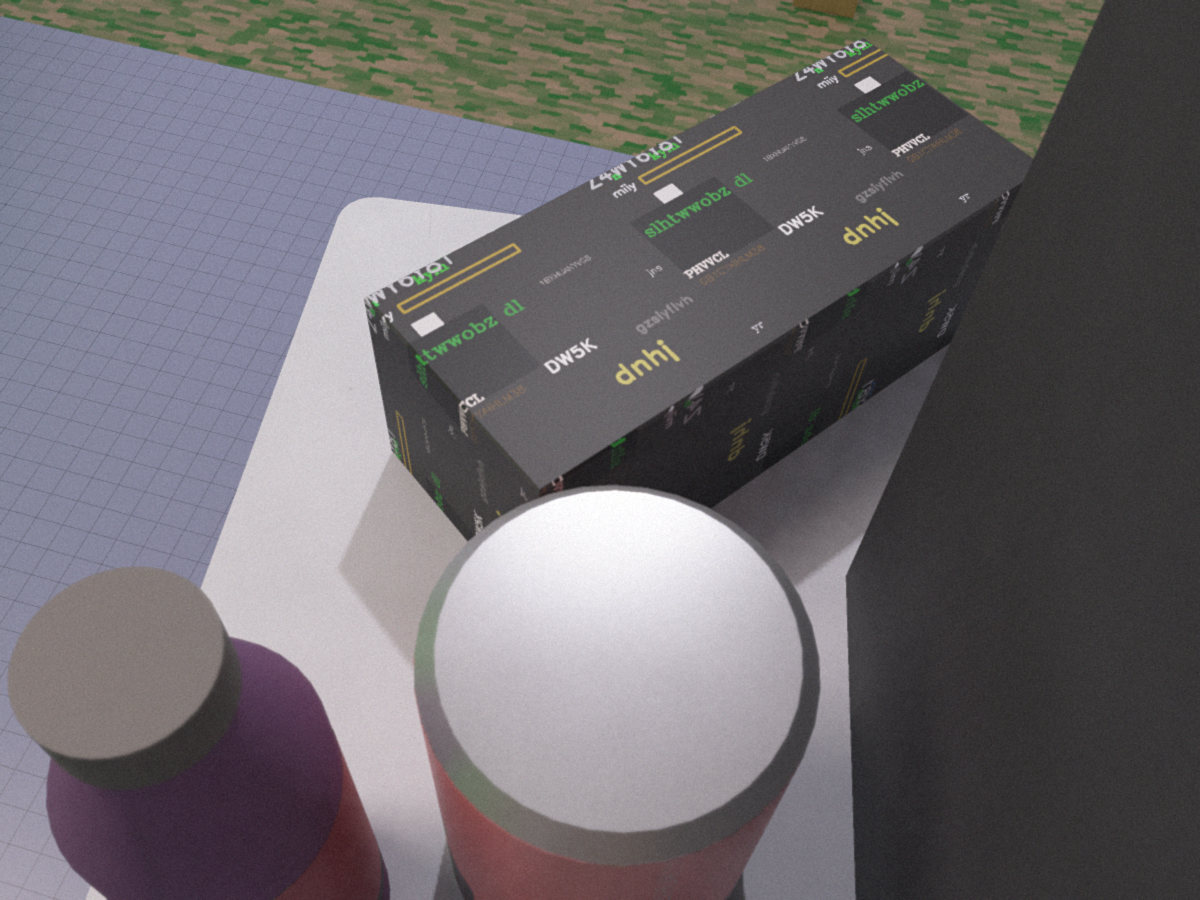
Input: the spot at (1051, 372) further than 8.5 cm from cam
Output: yes
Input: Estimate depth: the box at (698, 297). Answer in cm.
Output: 31.0 cm
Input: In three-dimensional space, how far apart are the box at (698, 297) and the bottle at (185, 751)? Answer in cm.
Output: 18.5 cm
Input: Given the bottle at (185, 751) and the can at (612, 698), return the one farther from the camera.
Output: the can
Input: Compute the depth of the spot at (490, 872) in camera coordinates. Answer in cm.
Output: 22.6 cm
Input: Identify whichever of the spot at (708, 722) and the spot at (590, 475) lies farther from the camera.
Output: the spot at (590, 475)
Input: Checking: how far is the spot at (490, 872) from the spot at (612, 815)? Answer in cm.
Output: 4.5 cm
